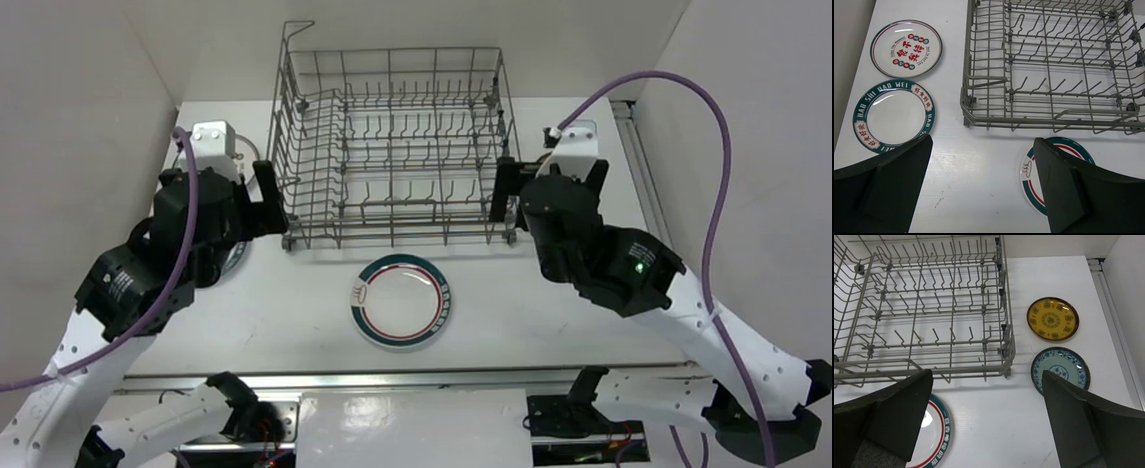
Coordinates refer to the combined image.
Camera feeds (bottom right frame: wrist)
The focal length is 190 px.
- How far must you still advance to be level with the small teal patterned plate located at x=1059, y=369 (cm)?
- I'd say 20.6 cm.
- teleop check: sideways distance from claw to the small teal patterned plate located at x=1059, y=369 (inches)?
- It comes to 7.1 in right.
